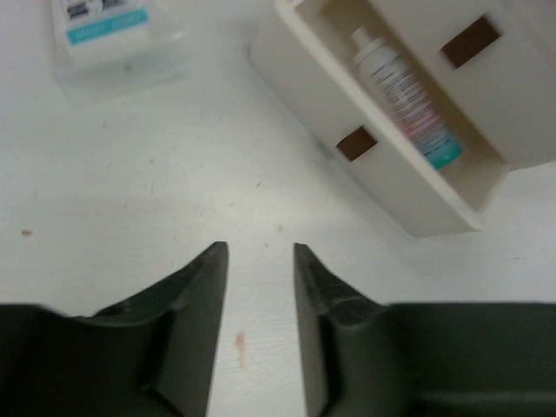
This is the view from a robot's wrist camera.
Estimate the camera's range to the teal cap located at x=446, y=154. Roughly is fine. 13 in
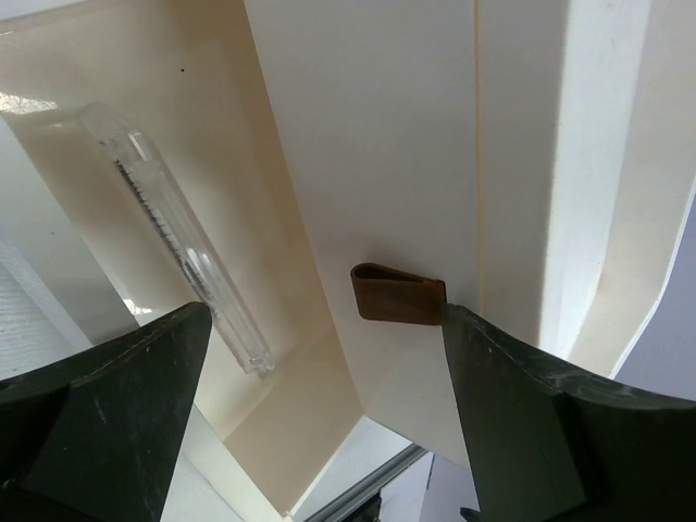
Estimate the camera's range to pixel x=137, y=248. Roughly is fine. 8 in
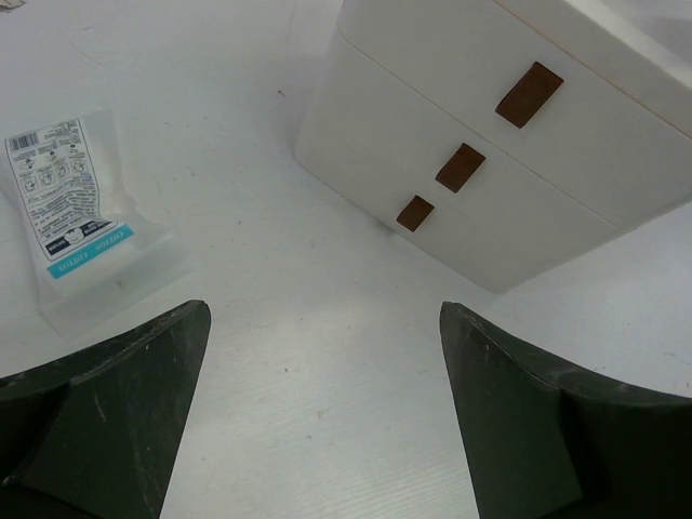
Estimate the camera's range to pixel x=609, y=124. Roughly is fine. 10 in
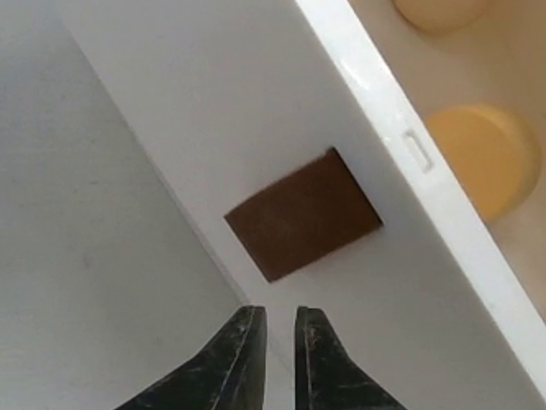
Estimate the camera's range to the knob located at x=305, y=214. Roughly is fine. 6 in
